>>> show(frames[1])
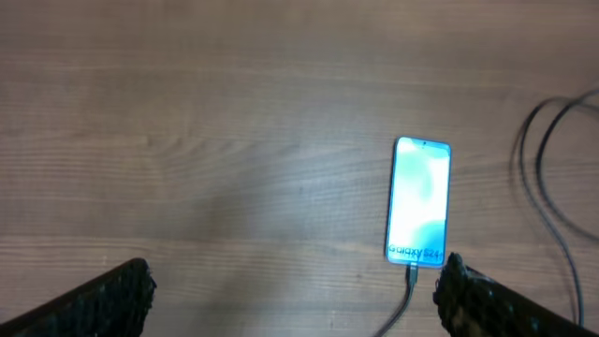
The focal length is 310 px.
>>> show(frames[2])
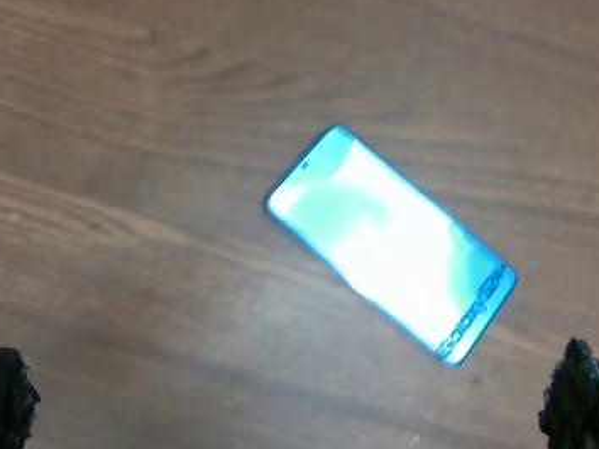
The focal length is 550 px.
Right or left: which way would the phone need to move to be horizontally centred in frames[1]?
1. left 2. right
1.
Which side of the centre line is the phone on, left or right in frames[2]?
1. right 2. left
1.
